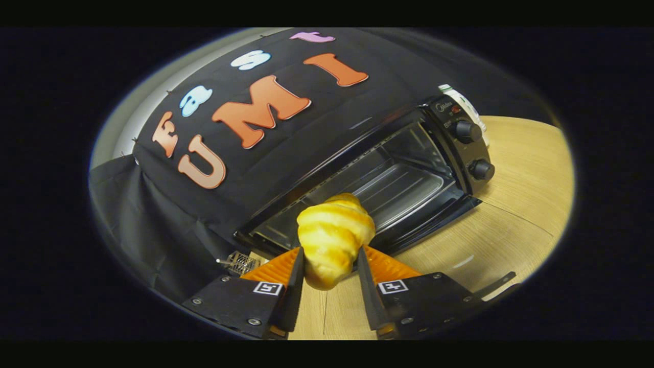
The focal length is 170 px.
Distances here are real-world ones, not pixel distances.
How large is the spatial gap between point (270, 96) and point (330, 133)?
1.114ft

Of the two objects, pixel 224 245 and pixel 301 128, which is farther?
pixel 224 245

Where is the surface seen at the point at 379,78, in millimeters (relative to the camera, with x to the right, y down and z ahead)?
(217, -583, 566)

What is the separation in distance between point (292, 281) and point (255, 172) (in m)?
0.758

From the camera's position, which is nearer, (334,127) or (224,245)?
(334,127)

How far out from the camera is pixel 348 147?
6.11 inches

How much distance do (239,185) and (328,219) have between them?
2.568ft

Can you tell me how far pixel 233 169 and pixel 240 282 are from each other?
810mm

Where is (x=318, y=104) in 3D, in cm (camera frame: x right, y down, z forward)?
(-5.5, -42.5, 62.4)

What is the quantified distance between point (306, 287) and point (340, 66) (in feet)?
2.896

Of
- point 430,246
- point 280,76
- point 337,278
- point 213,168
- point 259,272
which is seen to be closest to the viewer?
point 259,272

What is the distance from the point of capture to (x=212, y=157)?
0.685 meters

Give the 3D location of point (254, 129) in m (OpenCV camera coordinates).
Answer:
(-0.346, -0.317, 0.652)

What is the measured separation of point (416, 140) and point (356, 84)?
24.05 inches

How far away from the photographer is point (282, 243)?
0.247m

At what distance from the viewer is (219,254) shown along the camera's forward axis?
0.827 meters

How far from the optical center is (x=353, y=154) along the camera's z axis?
6.22 inches

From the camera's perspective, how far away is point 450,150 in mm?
148

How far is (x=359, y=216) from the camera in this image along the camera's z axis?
0.146 m

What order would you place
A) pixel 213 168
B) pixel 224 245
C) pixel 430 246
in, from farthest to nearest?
pixel 224 245 → pixel 213 168 → pixel 430 246

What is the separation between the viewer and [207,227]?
86.2cm

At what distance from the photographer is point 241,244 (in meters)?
0.194

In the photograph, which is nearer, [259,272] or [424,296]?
[424,296]
